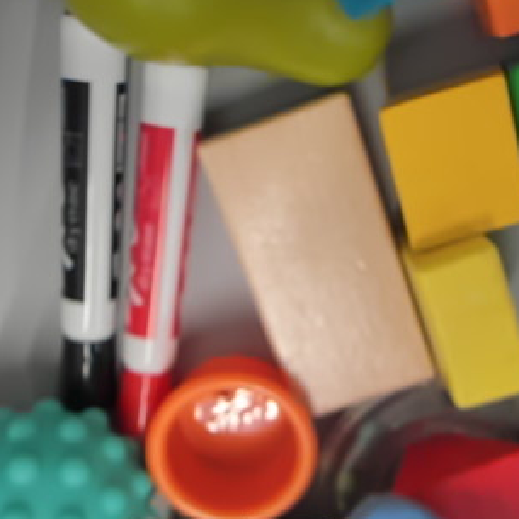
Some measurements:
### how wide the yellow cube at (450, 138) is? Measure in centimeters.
Probably around 3.4 centimeters.

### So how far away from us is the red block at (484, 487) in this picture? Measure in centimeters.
25.5 centimeters.

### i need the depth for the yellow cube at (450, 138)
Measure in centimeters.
Looks like 22.9 centimeters.

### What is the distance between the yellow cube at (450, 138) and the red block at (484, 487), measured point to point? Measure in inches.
I'd say 4.0 inches.

